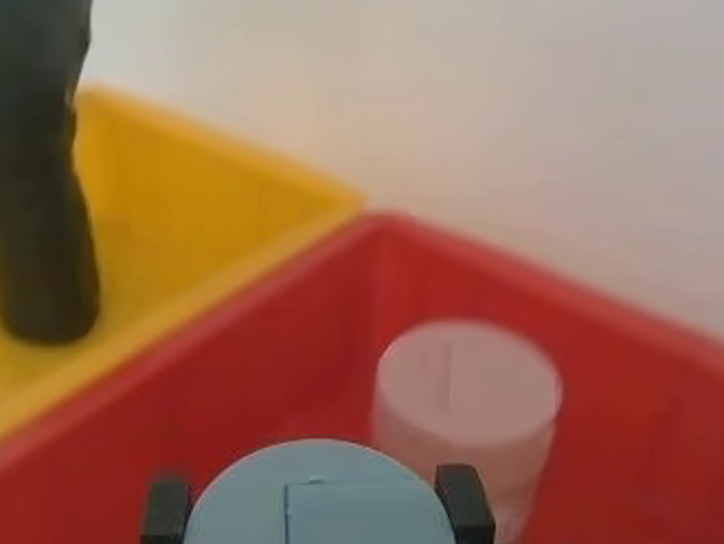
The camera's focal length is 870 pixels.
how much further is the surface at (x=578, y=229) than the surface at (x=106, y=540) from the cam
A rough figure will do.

Around 118 millimetres

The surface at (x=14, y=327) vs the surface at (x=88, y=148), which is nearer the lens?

The surface at (x=14, y=327)

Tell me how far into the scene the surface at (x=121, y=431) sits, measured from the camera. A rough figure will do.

Around 254 millimetres

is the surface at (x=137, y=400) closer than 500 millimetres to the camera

Yes

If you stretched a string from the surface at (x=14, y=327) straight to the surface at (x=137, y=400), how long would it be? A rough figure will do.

Around 129 millimetres

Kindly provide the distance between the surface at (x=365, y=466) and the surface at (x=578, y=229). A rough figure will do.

Around 249 millimetres

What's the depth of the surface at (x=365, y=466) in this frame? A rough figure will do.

Around 158 millimetres

